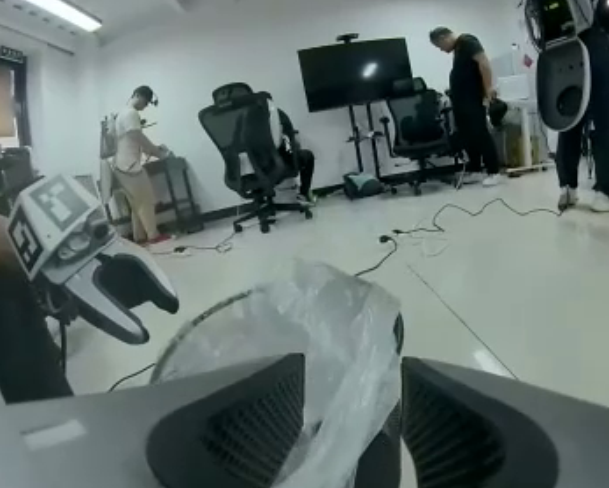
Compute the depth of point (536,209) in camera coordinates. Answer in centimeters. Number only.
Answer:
109.0
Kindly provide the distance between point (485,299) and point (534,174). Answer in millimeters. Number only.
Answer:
2466
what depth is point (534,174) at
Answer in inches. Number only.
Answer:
78.9
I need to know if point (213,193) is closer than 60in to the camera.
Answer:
no
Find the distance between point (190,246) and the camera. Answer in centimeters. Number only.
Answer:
211.7
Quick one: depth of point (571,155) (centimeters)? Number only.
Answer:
94.6
